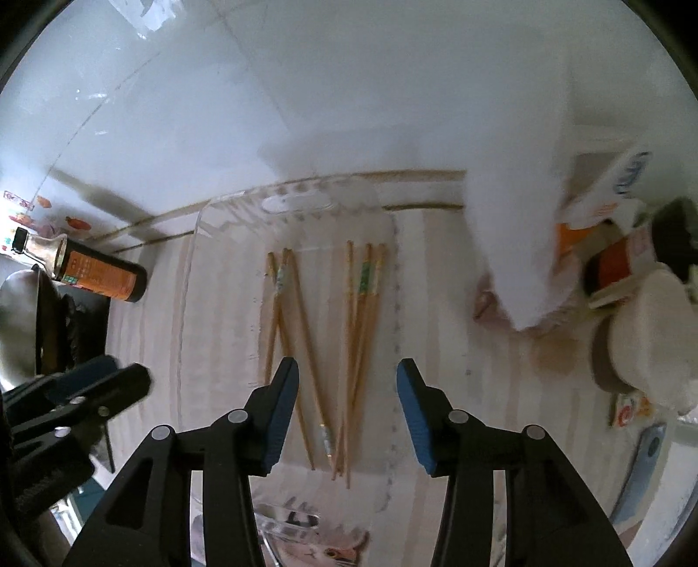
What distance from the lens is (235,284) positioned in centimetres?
26.3

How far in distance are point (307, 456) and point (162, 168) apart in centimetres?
27.9

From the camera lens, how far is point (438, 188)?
204 mm

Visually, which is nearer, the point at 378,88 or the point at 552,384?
the point at 378,88

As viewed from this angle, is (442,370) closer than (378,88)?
No

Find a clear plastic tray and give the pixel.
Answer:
(195, 263)

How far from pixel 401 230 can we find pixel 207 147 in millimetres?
176

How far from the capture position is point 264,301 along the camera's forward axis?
252 millimetres

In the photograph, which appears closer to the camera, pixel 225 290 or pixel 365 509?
pixel 365 509

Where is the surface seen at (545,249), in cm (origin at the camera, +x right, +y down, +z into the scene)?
(10.6, -2.6, 11.8)

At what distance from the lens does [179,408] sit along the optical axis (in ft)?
0.817

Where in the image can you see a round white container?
(645, 331)

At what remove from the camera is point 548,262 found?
12.2 centimetres

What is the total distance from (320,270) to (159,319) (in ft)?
0.746

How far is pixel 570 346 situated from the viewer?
0.585 feet

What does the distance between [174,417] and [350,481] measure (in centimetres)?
21.8

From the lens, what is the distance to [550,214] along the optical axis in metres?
0.103

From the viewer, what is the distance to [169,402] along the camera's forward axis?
0.832 feet

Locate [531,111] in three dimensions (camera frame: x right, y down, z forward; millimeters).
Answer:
(109, -113, 106)
